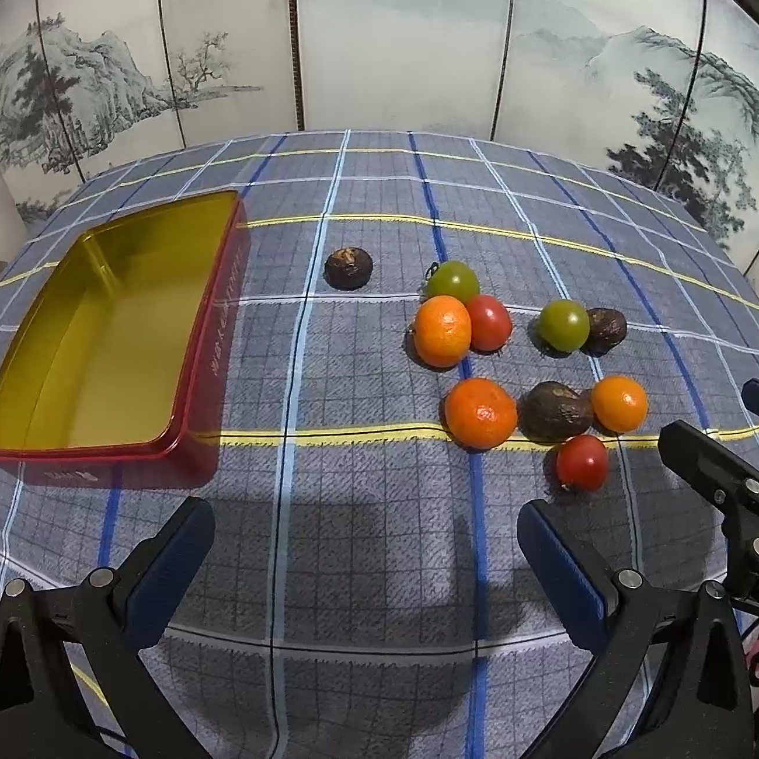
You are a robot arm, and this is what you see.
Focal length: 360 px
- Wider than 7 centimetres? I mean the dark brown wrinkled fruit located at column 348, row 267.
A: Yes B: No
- B
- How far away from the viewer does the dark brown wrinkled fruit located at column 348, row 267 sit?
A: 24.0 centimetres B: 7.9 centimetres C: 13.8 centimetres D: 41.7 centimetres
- A
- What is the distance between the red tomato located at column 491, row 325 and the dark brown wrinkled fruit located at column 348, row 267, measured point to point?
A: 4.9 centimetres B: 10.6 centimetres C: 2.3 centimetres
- B
